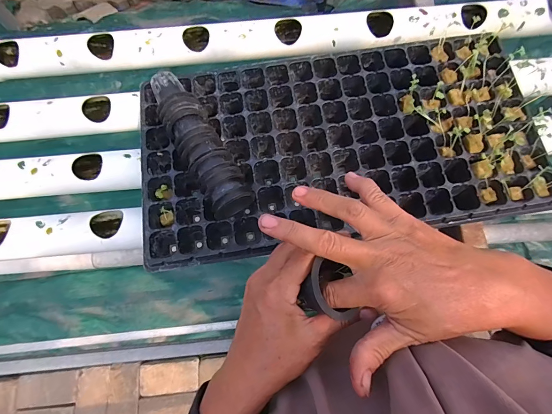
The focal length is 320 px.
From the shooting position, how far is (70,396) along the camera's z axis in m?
1.19

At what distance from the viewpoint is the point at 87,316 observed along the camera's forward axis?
4.257ft

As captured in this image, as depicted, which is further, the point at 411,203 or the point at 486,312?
the point at 411,203

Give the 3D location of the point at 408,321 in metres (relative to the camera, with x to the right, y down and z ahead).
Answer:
(0.085, 0.073, 0.200)

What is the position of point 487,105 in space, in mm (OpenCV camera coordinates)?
(289, -139, 420)

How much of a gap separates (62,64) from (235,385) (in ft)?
1.88

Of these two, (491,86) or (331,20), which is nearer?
(491,86)

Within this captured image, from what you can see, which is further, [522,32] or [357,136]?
[522,32]

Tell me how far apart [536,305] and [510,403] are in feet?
0.22

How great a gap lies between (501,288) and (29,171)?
1.889 feet

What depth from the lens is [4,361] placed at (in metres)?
0.59

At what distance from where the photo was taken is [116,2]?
5.551 ft

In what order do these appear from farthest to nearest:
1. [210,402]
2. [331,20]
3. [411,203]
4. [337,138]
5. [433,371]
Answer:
1. [331,20]
2. [337,138]
3. [411,203]
4. [210,402]
5. [433,371]

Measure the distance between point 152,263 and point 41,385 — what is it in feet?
3.99

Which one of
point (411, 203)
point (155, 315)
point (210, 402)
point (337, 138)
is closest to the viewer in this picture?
point (210, 402)

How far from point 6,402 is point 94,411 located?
0.32m

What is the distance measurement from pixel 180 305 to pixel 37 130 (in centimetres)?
94.3

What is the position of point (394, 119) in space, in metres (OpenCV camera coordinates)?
(0.161, -0.119, 0.423)

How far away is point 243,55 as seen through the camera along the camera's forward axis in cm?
53.8

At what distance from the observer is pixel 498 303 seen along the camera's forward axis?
7.46 inches

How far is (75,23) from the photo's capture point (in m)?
1.64

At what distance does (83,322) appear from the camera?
1289 mm

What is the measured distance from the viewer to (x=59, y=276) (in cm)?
131.2
